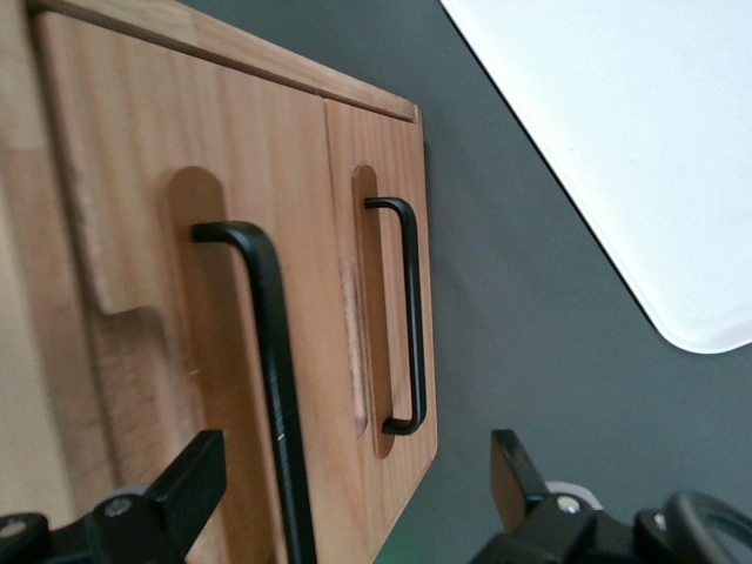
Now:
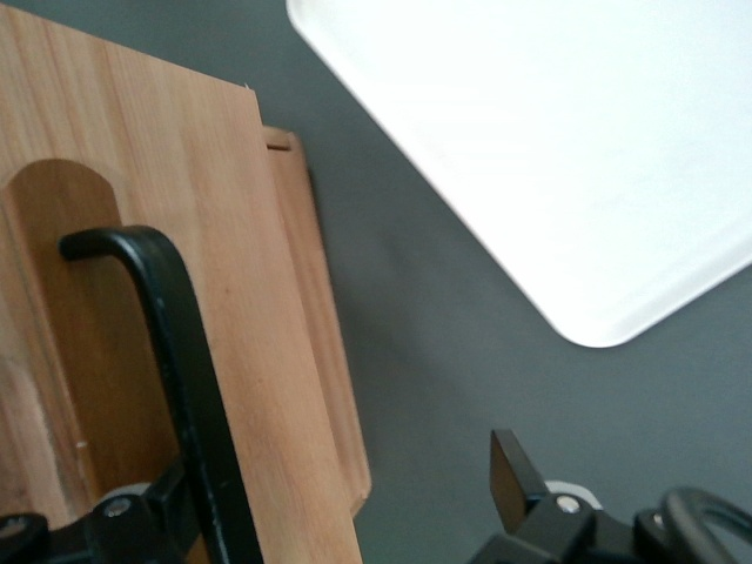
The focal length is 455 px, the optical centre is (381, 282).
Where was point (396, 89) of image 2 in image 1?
[537, 78]
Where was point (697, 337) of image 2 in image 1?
out of view
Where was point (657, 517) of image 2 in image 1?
on the gripper
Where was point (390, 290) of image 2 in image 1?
[494, 272]
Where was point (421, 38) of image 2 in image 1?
[573, 30]
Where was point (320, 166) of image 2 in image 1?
[442, 143]
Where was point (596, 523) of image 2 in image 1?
on the gripper
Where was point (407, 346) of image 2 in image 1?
[500, 326]
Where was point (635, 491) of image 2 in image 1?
[704, 489]
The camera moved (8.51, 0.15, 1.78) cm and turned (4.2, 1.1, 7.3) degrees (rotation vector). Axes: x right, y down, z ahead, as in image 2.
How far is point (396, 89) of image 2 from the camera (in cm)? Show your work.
Match in image 1: (537, 78)
Lens distortion: small
Without the rotation = (537, 78) rotated by (-4.2, -1.1, -7.3) degrees = (499, 101)
Disparity in x = 499 − 396 = 103 px
Pixels from centre = 499 − 381 = 118 px
Depth = (focal length × move right − pixels from centre × move ahead) ÷ disparity = (455 × 8.51 − 118 × 1.78) ÷ 103 = (3872.05 − 210.04) ÷ 103 = 3662.01 ÷ 103 = 35.6 cm
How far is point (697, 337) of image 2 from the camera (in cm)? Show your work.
Match in image 1: out of view, so can't triangulate
Estimated depth ≈ 30.7 cm
